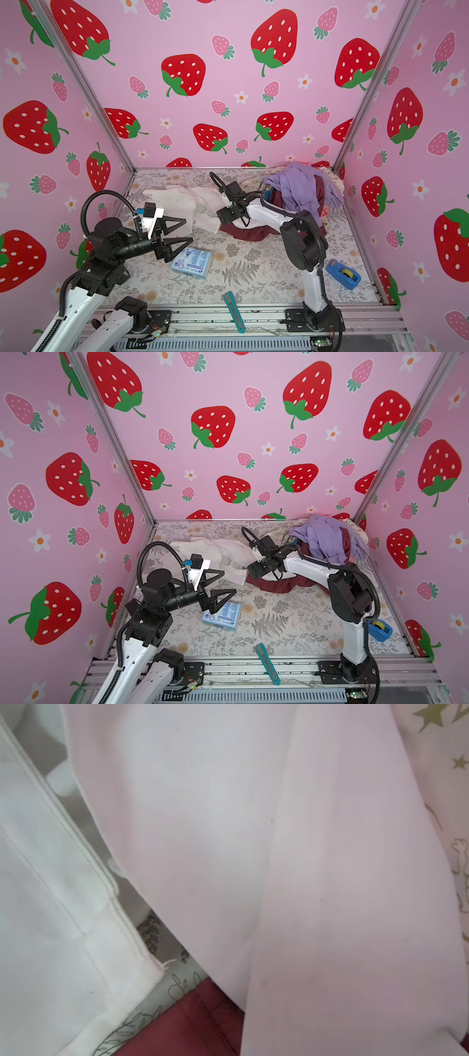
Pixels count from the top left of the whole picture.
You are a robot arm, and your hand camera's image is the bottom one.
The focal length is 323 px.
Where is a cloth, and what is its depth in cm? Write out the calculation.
Pixel: (303, 965)
Opposite edges: (185, 947), (443, 854)
Size in the image = sqrt((443 - 185)^2 + (947 - 854)^2) = 274 px
True size ≈ 11.3 cm
Distance from the camera = focal length * true size / size in the image = 323 * 11.3 / 274 = 13.3 cm
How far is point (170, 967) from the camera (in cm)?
15.3
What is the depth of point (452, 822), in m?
0.149
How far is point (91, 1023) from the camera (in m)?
0.135
